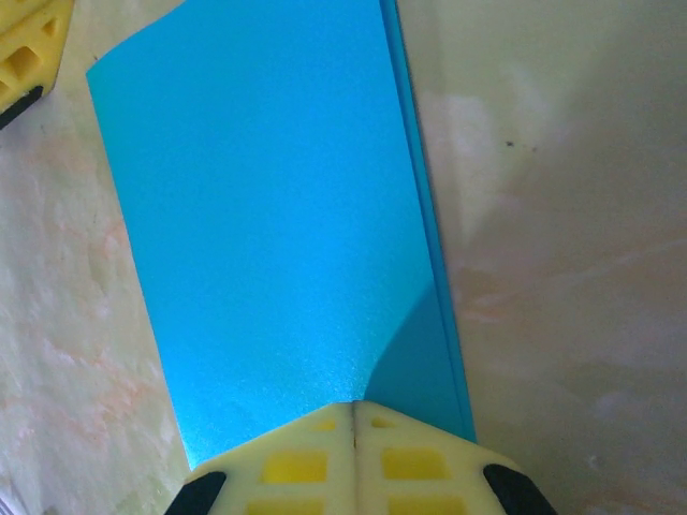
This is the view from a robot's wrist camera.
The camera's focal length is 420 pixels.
| the spot at pixel column 125, row 334 z-depth (inches) | 6 |
| can see the paper | Y |
